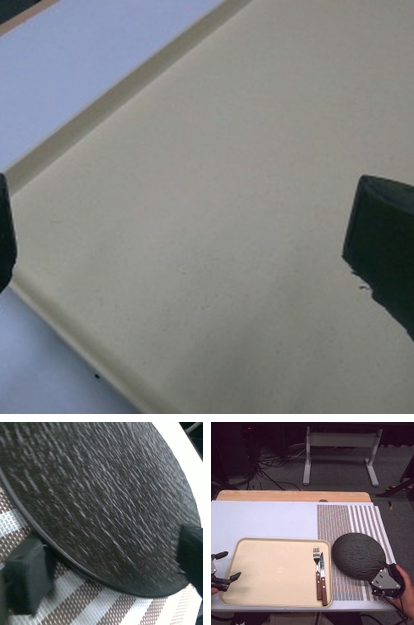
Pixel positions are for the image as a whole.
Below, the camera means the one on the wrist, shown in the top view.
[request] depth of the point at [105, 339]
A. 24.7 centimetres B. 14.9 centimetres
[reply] B
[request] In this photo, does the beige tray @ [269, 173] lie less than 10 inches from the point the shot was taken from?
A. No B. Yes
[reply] B
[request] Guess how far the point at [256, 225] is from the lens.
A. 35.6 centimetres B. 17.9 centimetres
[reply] B
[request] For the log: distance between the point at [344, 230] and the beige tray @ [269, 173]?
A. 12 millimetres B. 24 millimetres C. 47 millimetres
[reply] C
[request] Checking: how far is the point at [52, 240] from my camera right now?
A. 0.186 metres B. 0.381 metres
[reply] A
